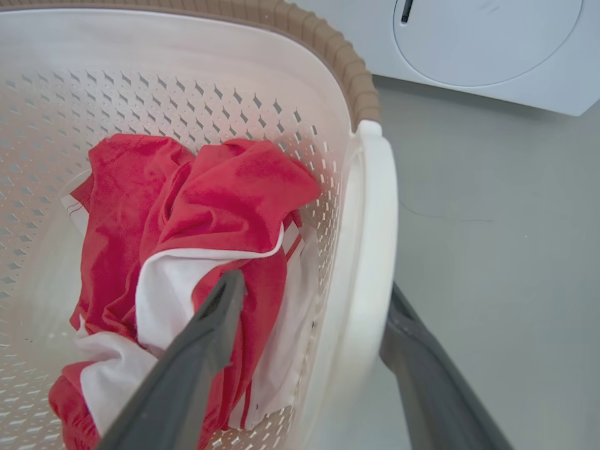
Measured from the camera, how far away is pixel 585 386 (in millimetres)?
201

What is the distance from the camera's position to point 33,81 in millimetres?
199

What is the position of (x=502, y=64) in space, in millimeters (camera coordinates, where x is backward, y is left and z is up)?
(-236, -151, 121)

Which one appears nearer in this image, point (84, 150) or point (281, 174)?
point (281, 174)

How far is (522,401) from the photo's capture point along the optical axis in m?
0.203

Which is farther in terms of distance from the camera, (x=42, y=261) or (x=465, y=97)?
(x=465, y=97)

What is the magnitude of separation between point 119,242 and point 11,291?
0.099m

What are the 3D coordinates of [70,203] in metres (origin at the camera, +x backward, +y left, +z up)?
(-0.234, 0.176, 0.017)

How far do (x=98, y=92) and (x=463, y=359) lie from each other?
0.316 metres

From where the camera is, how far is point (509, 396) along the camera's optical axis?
0.205 metres

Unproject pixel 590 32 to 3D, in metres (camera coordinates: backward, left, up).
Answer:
(-0.195, -0.185, 0.123)

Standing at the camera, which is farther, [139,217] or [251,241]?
[139,217]

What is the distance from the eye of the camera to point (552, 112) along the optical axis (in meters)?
0.283

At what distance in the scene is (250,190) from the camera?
0.511 feet

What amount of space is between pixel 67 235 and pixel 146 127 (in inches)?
4.13

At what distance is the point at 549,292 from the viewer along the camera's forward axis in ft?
0.751

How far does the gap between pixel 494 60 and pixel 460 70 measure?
0.96 inches

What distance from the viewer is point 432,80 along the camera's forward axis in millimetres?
267

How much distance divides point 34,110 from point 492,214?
35.2 cm

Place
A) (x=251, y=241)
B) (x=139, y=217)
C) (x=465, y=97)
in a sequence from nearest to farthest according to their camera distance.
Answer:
(x=251, y=241), (x=139, y=217), (x=465, y=97)

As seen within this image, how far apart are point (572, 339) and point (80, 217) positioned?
37.7cm

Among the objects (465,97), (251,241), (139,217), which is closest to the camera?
(251,241)

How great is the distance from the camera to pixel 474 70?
247 millimetres
